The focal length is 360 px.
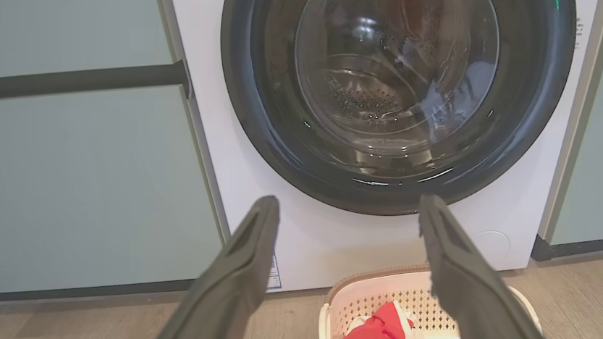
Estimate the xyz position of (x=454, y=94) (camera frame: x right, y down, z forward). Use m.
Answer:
(0.239, -0.119, 0.534)

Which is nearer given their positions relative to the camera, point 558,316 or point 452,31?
point 452,31

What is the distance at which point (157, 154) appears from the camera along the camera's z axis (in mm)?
617

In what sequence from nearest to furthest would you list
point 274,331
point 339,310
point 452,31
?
point 452,31
point 339,310
point 274,331

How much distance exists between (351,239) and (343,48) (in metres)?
0.355

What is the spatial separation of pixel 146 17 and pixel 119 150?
220mm

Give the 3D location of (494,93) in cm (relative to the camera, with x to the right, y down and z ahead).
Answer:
(29.3, -11.6, 50.5)

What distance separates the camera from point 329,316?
551mm

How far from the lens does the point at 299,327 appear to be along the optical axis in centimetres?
72.1

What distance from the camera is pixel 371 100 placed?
56.0cm

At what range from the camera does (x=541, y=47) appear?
44.8 cm

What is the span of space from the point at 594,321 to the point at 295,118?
68.6cm

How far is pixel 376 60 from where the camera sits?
0.529 metres

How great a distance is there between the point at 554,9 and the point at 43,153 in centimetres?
78.8

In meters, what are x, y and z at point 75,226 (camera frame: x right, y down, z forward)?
(-0.400, 0.101, 0.704)

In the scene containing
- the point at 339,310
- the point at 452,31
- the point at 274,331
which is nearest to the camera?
the point at 452,31

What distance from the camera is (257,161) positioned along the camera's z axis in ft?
2.004

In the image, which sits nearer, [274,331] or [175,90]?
[175,90]

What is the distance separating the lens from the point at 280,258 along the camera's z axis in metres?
0.720

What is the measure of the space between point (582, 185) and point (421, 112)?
0.365 metres

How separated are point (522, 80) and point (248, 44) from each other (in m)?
0.392

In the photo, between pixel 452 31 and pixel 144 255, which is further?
pixel 144 255

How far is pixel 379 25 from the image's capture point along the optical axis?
50.1 centimetres
